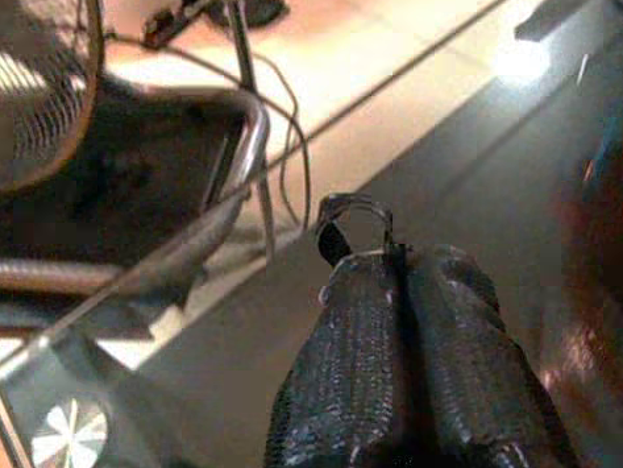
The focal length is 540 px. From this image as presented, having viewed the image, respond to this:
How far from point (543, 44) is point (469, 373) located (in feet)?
0.93

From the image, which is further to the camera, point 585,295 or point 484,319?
point 585,295

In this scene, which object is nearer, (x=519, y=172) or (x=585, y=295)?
(x=585, y=295)

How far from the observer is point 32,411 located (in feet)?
0.75

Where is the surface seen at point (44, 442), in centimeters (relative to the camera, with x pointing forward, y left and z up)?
(21.9, 10.4, -8.1)

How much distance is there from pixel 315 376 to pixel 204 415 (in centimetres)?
16.0

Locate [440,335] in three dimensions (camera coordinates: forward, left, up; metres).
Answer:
(0.068, -0.017, -0.013)

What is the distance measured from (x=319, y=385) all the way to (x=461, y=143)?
21.8cm

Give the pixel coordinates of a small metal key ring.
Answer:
(353, 211)

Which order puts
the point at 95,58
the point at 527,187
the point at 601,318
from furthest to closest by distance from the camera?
the point at 95,58 → the point at 527,187 → the point at 601,318

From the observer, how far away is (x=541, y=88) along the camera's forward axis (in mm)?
269

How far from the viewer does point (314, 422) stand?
0.06 m

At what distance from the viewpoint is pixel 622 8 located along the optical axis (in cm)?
28.9

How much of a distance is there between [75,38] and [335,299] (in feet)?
1.29

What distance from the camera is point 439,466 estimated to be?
5.9cm

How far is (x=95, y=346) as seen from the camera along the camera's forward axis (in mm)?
241

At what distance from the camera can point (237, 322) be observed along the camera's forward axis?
0.758 ft

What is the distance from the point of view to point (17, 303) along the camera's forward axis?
1.420 feet
